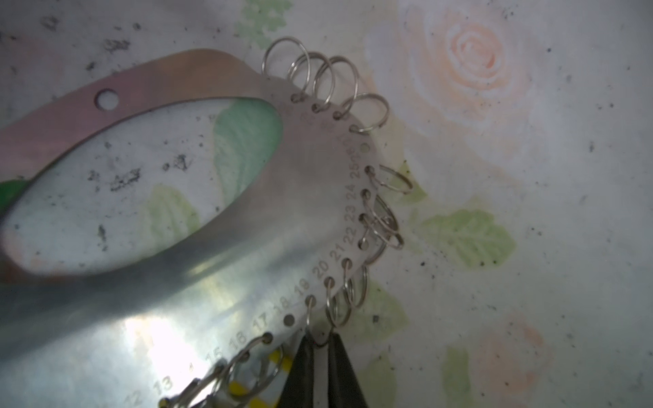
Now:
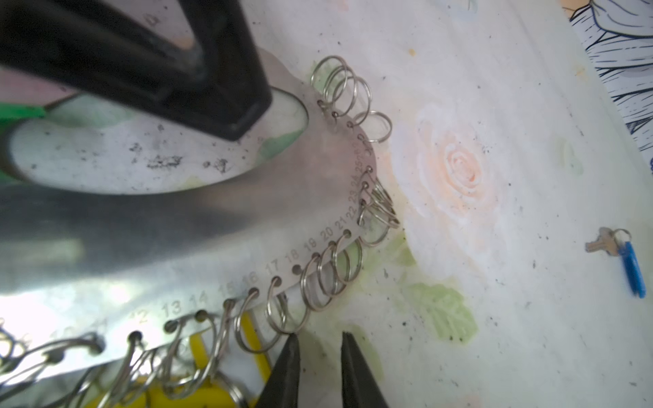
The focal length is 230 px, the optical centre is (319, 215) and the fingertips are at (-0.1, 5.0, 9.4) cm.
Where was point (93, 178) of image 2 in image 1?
[69, 219]
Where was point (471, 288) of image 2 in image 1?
[503, 202]
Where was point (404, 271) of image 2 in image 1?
[413, 209]
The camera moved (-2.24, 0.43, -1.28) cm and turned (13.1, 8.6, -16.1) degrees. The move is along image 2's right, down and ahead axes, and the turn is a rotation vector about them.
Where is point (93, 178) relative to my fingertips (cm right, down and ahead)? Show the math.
Match in image 1: (69, 219)
Lens distortion: small
Without the rotation = (69, 219) rotated by (-13.1, -8.6, 16.1) degrees = (-16, 188)
Disparity in x = -16 - 93 = -109 px
Pixels from centre = -16 - 319 = -335 px
Depth = (focal length · move right - pixels from centre · move ahead) / disparity = (230 · (-2.24) - (-335) · (-1.28)) / (-109) = (-515.2 - 428.8) / (-109) = -944 / (-109) = 8.7 cm
Right of the camera = (x - centre x) · depth / focal length = (93 - 319) · 8.7 / 230 = -8.5 cm
Down from the camera = (y - centre y) · depth / focal length = (178 - 215) · 8.7 / 230 = -1.4 cm
Offset = (right, down, depth) - fingertips = (-8.5, -1.4, 8.7) - (-0.1, 5.0, 9.4) = (-8.4, -6.4, -0.7) cm
If I closed now, would that point be between the fingertips? no
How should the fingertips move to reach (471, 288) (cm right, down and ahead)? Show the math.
Match in image 1: (503, 202)
Lens distortion: small
Without the rotation = (503, 202) rotated by (-13.1, -8.6, 16.1) degrees = (447, 297)
Disparity in x = 447 - 471 = -24 px
Pixels from centre = 447 - 319 = 128 px
Depth = (focal length · move right - pixels from centre · move ahead) / disparity = (230 · (-2.24) - 128 · (-1.28)) / (-24) = (-515.2 - (-163.84)) / (-24) = -351.36 / (-24) = 14.6 cm
Right of the camera ≈ 9.7 cm
Down from the camera ≈ 4.3 cm
Offset = (right, down, depth) - fingertips = (9.7, 4.3, 14.6) - (-0.1, 5.0, 9.4) = (9.8, -0.7, 5.2) cm
If I closed now, would that point be between the fingertips? no
